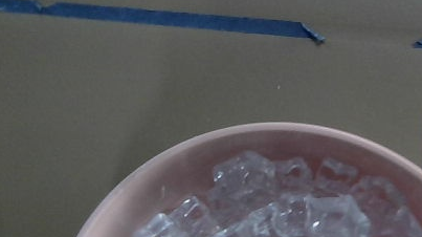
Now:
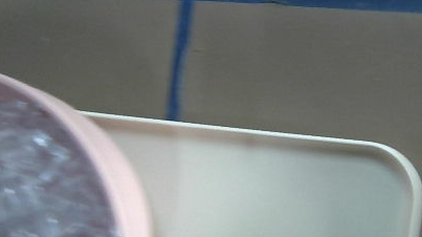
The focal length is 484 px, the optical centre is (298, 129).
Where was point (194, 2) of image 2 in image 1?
out of view
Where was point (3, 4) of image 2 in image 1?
[230, 49]
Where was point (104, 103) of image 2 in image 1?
hidden
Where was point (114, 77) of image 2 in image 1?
[360, 131]
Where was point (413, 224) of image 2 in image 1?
out of view
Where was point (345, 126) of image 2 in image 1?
out of view
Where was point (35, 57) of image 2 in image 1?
[266, 107]
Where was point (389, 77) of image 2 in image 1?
out of view
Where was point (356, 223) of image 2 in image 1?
out of view
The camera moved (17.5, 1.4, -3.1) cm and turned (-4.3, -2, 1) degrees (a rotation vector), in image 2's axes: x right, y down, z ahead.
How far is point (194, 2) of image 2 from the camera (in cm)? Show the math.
Match in image 1: out of view, so can't triangulate
Depth by eye ~ 32.2 cm
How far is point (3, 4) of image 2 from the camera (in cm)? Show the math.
Match in image 1: (230, 49)
Lens distortion: small
With the camera's turn undone = (230, 49) rotated by (4.3, 2, -1) degrees = (245, 13)
Parallax in x = 245 - 3 = 242 px
Pixels from centre = 245 - 298 = -53 px
Depth = (focal length * move right - pixels from centre * move ahead) / parallax = (484 * 17.5 - (-53) * (-3.1)) / 242 = (8470 - 164.3) / 242 = 8305.7 / 242 = 34.3 cm
